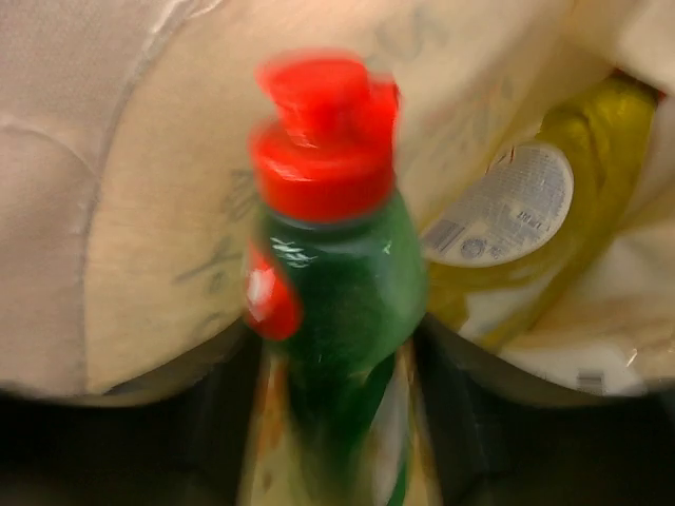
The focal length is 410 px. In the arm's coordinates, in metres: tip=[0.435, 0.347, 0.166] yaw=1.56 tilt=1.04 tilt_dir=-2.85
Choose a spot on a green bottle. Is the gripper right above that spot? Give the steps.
Green bottle: at (335, 271)
Where the gripper would land: (336, 311)
Gap right in the picture ≈ 0.019 m
Gap up in the picture ≈ 0.012 m
Picture right, in the arm's axes = (cos(yaw), sin(yaw)) = (cos(1.56), sin(1.56)) = (0.011, 1.000)
Picture up, in the arm's axes = (-sin(yaw), cos(yaw)) = (-1.000, 0.011)
Move = gap right × picture right + gap up × picture up = 0.019 × (0.011, 1.000) + 0.012 × (-1.000, 0.011) = (-0.012, 0.019) m
Target = tip + move = (0.435, 0.347) + (-0.012, 0.019) = (0.423, 0.366) m
Length of the move = √((-0.012)² + 0.019²) = 0.022 m
Lined up (within 0.02 m)? 0.022 ≥ 0.02, so no
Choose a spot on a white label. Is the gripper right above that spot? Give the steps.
White label: at (523, 179)
Where the gripper would land: (336, 311)
Gap right in the picture ≈ 0.060 m
Gap up in the picture ≈ 0.064 m
Picture right, in the arm's axes = (cos(yaw), sin(yaw)) = (cos(1.56), sin(1.56)) = (0.011, 1.000)
Picture up, in the arm's axes = (-sin(yaw), cos(yaw)) = (-1.000, 0.011)
Move = gap right × picture right + gap up × picture up = 0.060 × (0.011, 1.000) + 0.064 × (-1.000, 0.011) = (-0.063, 0.061) m
Target = tip + move = (0.435, 0.347) + (-0.063, 0.061) = (0.372, 0.408) m
Length of the move = √((-0.063)² + 0.061²) = 0.088 m
Lined up (within 0.02 m)? 0.088 ≥ 0.02, so no
